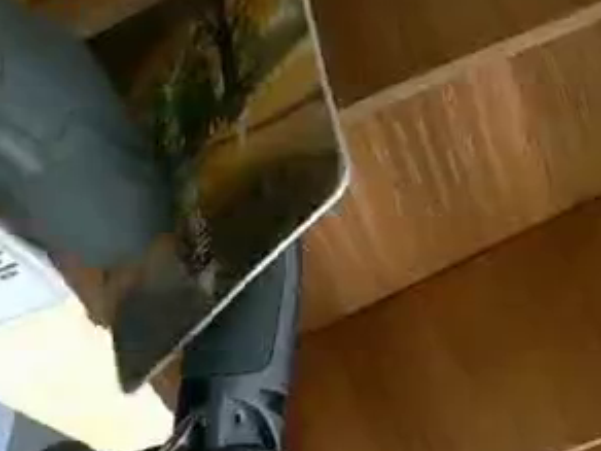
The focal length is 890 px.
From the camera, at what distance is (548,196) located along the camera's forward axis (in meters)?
0.21

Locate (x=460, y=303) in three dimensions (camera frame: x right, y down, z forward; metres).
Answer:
(0.036, 0.019, 0.212)

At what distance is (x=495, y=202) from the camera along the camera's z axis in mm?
207

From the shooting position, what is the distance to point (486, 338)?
0.20 m

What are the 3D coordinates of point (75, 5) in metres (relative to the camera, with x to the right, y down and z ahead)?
(-0.033, -0.032, 0.130)

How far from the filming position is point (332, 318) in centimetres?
22.6

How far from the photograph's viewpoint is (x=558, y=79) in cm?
18.9

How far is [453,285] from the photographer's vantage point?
215 mm

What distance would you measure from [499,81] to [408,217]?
0.04 m

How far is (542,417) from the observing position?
19.1 cm

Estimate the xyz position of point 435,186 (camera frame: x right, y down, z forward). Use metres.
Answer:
(0.029, -0.008, 0.204)

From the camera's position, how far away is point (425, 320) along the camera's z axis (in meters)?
0.21

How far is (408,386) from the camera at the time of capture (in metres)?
0.21
